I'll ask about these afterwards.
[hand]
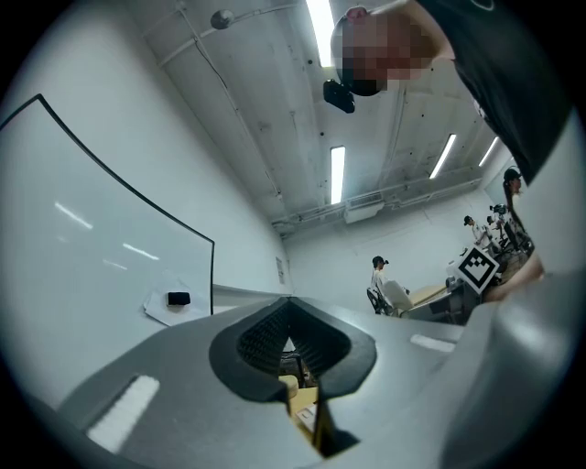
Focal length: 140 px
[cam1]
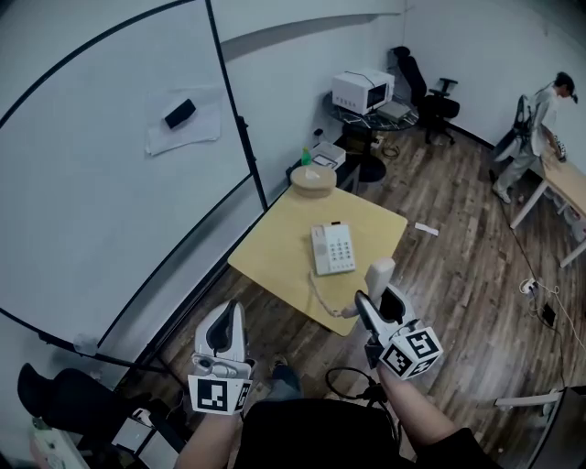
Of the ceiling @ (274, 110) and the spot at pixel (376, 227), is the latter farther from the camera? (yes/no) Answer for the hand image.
yes
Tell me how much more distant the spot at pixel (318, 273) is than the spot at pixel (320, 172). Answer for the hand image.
Just about 2.2 ft.
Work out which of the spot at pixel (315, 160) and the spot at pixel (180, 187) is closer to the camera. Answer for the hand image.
Pretty sure it's the spot at pixel (180, 187).
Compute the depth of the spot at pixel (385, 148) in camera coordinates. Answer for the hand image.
The spot at pixel (385, 148) sits about 7.8 ft away.
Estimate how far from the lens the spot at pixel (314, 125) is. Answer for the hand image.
Looks like 5.7 ft.
